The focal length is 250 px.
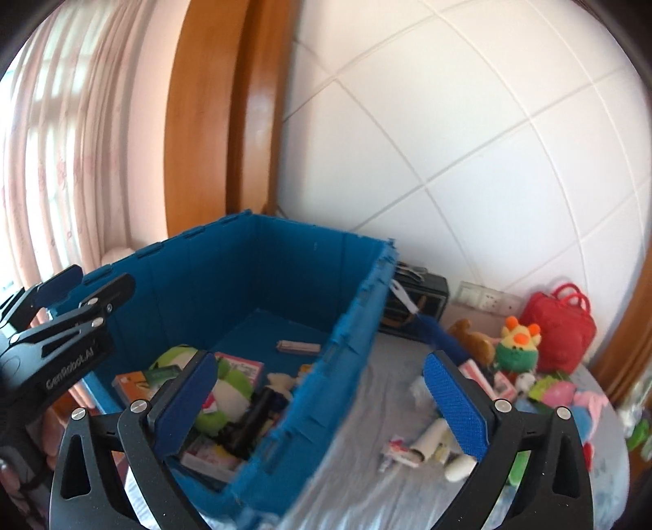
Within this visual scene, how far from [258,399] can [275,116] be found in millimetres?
657

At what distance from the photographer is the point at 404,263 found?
0.678 metres

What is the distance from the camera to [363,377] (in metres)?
0.548

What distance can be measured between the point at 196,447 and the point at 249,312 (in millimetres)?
439

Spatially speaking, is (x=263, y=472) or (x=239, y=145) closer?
(x=263, y=472)

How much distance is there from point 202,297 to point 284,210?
0.384m

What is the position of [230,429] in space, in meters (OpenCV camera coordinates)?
(-0.139, 0.233, 0.318)

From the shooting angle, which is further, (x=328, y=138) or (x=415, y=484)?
(x=328, y=138)

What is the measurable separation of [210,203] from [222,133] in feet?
0.687

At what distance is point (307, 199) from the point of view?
0.724 m

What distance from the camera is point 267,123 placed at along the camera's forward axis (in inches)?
22.13

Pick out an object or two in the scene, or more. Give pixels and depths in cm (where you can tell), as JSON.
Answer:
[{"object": "black box", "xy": [424, 294], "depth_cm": 60.7}, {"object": "green-and-yellow plush", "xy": [518, 343], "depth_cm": 45.1}, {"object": "grey table", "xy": [367, 469], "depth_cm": 34.3}, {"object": "red toy bag", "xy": [558, 322]}, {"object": "brown plush", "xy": [469, 334], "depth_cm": 54.0}, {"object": "blue plastic crate", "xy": [285, 261], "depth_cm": 64.4}]

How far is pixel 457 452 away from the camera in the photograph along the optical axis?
31.0 centimetres

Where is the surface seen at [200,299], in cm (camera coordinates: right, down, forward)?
(-26.8, 4.7, 51.1)

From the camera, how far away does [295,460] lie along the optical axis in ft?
0.466

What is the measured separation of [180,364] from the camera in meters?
0.361

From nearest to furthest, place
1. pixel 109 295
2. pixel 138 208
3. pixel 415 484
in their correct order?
pixel 109 295 < pixel 415 484 < pixel 138 208

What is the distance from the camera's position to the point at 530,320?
0.538 meters
